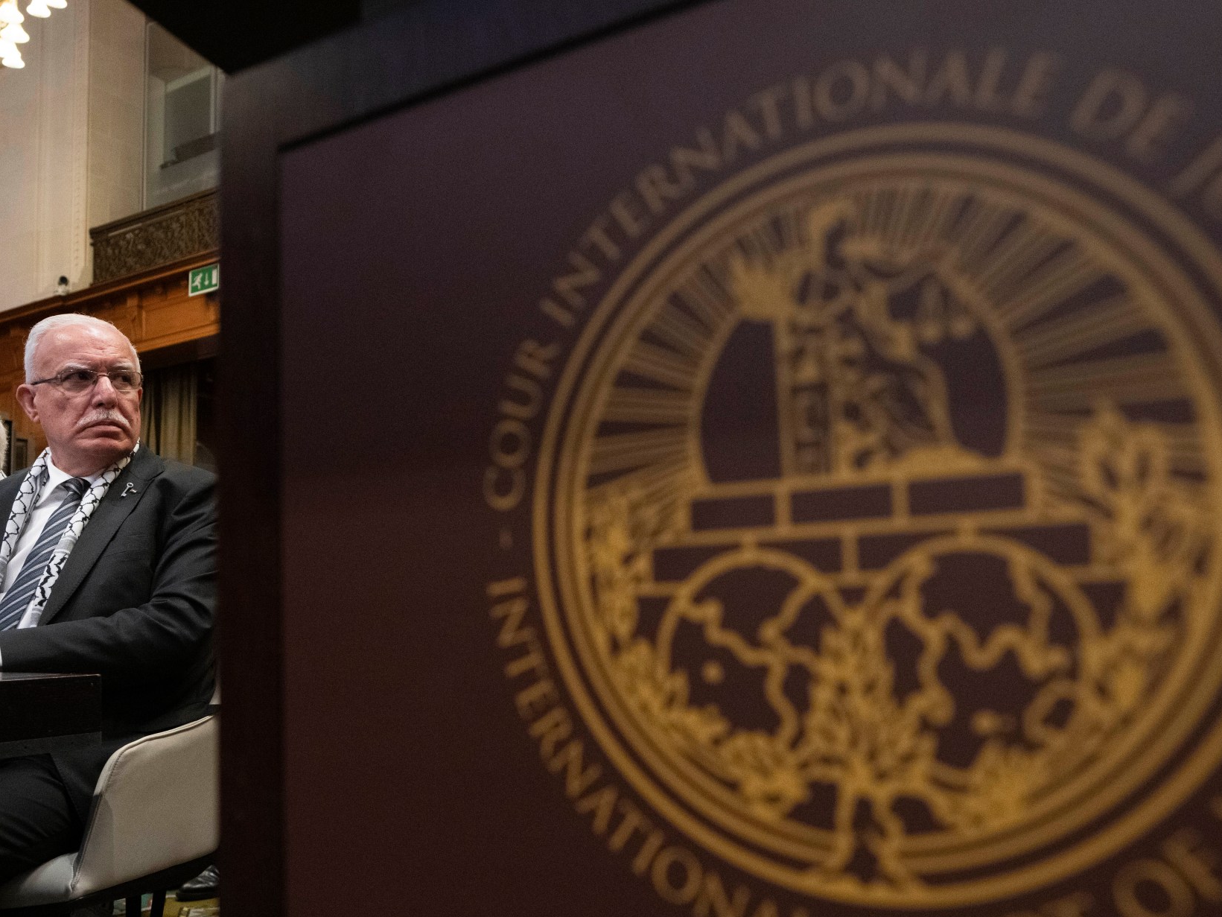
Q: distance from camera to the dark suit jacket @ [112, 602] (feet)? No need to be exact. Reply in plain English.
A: I'd say 7 ft.
